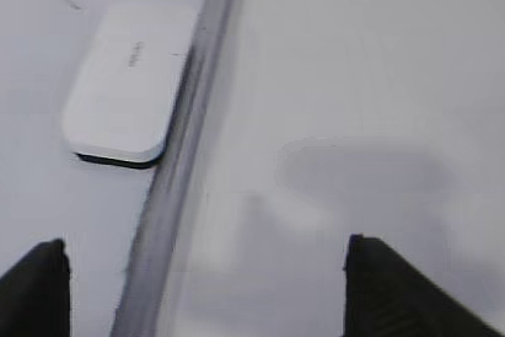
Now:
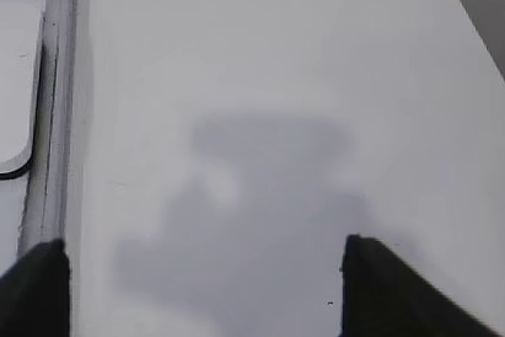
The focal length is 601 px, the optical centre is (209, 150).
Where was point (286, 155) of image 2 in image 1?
[414, 202]
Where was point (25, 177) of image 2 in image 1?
[152, 170]
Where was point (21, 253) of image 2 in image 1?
[137, 242]
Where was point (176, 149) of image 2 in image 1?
[300, 172]
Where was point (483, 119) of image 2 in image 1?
out of view
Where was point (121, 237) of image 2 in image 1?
[231, 248]
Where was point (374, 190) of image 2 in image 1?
[504, 259]
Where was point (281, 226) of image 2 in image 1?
hidden
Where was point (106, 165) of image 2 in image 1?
[229, 174]
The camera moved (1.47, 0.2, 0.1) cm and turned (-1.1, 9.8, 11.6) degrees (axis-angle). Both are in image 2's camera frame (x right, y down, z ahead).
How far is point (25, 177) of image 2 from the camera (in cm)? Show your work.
Match in image 1: (152, 170)
Lens distortion: small
With the camera's turn undone = (152, 170) rotated by (1.1, -9.8, -11.6) degrees = (51, 181)
Disparity in x = 51 - 25 = 26 px
Pixels from centre = 51 - 209 = -158 px
Depth = (focal length * move right - pixels from centre * move ahead) / disparity = (601 * 1.47 - (-158) * 0.1) / 26 = (883.47 - (-15.8)) / 26 = 899.27 / 26 = 34.6 cm
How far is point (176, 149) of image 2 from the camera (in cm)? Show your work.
Match in image 1: (300, 172)
Lens distortion: small
With the camera's turn undone = (300, 172) rotated by (1.1, -9.8, -11.6) degrees = (199, 152)
Disparity in x = 199 - 176 = 23 px
Pixels from centre = 199 - 209 = -10 px
Depth = (focal length * move right - pixels from centre * move ahead) / disparity = (601 * 1.47 - (-10) * 0.1) / 23 = (883.47 - (-1)) / 23 = 884.47 / 23 = 38.5 cm
